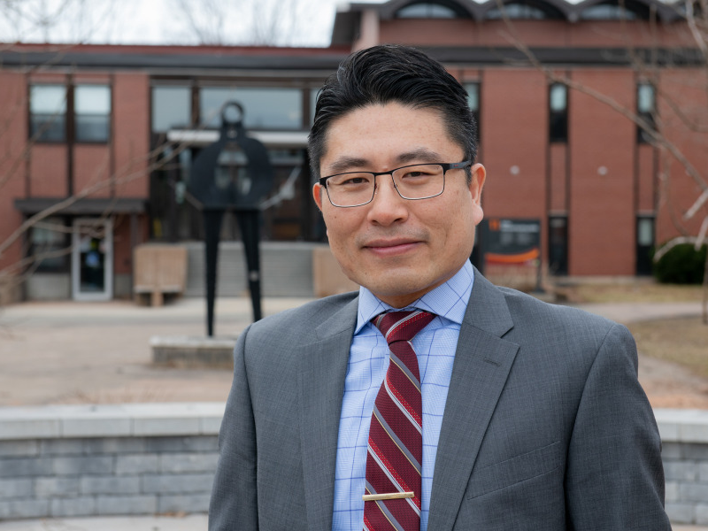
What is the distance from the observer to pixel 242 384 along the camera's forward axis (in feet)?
6.04

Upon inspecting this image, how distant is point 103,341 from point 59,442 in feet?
24.7

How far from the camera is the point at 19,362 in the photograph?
9389 millimetres

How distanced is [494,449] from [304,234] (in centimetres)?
2446

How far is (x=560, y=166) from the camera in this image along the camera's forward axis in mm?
24347

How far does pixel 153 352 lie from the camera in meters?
9.06

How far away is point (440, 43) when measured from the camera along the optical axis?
2457 cm

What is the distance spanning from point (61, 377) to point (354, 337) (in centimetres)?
719

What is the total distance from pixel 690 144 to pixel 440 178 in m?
24.2

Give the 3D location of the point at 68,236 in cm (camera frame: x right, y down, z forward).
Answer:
(-939, -95, 2352)

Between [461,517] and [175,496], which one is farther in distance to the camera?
[175,496]

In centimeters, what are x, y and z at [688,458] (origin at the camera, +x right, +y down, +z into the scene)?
(210, 122, 458)

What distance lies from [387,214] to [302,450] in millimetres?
578

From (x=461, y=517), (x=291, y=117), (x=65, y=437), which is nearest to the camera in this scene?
(x=461, y=517)

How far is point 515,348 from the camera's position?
1.64 m

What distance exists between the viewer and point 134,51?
77.9 feet

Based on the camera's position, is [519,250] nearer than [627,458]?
No

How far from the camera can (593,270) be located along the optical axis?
2434 centimetres

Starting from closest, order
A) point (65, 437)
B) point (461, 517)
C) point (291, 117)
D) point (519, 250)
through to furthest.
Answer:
point (461, 517), point (65, 437), point (519, 250), point (291, 117)

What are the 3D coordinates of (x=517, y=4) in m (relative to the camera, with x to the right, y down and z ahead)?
(5.60, -8.95, 24.90)

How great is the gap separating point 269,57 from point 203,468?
66.9 ft

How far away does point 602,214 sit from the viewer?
80.1ft
